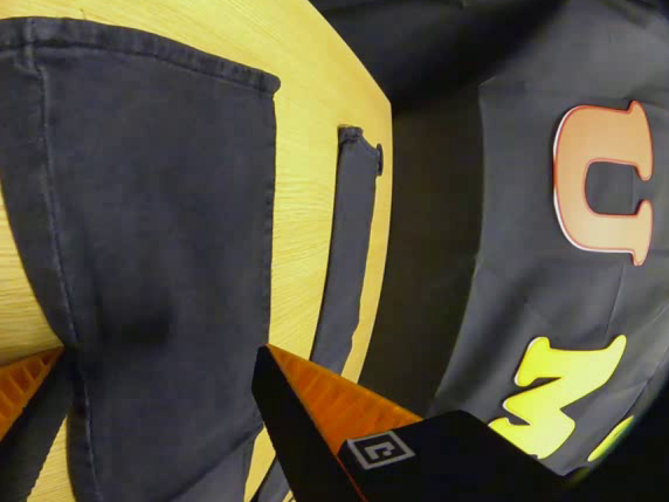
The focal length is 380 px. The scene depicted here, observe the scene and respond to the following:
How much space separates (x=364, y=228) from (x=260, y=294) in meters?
0.282

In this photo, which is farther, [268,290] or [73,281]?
[268,290]

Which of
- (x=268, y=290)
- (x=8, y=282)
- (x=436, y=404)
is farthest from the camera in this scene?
(x=436, y=404)

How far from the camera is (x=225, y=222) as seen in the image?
8.22 inches

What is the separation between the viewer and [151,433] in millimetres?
180

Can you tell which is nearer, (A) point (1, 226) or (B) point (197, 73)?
(A) point (1, 226)

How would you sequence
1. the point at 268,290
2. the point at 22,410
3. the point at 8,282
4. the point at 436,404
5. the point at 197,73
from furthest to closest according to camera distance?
the point at 436,404
the point at 268,290
the point at 197,73
the point at 8,282
the point at 22,410

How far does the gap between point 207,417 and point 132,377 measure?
9.5cm

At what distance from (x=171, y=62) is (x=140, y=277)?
4.73 inches

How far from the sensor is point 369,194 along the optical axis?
522 mm

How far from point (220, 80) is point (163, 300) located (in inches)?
5.62

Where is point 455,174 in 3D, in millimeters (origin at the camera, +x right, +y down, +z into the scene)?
(233, -143, 658)

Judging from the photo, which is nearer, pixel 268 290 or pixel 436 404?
pixel 268 290

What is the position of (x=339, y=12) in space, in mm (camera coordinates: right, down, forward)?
(65, -525, 622)

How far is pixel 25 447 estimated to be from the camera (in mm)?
64

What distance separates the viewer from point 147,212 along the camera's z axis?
14.8cm

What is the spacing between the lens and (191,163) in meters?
0.172

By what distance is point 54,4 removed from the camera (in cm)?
8.4

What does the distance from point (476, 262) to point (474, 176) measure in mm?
166

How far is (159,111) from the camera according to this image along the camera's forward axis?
0.145 meters

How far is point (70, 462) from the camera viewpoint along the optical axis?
0.133m

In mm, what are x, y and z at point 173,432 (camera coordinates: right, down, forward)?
(-87, 135, 199)

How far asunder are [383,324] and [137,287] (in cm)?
63.7
